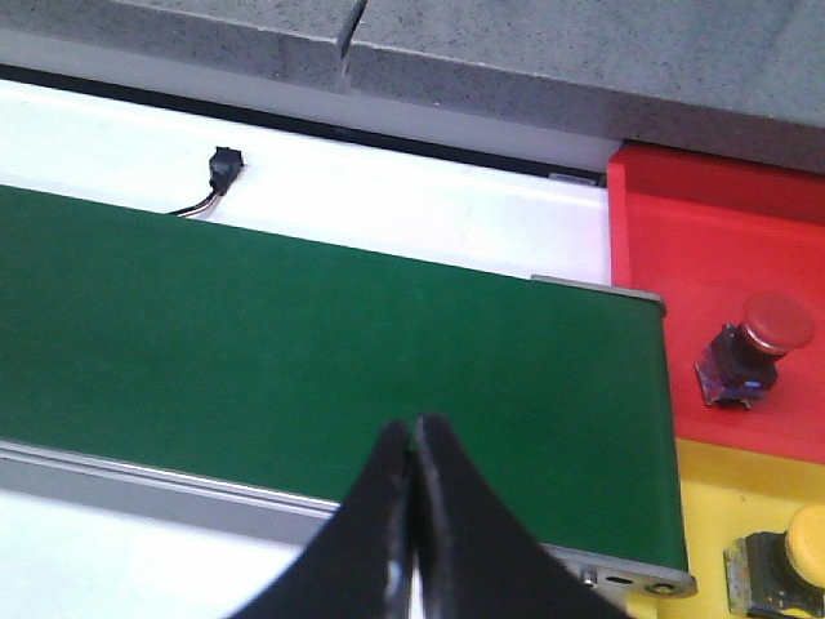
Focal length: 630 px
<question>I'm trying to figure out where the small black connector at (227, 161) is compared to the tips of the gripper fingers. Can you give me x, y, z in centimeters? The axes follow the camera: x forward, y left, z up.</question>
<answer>(37.6, 14.3, 13.5)</answer>
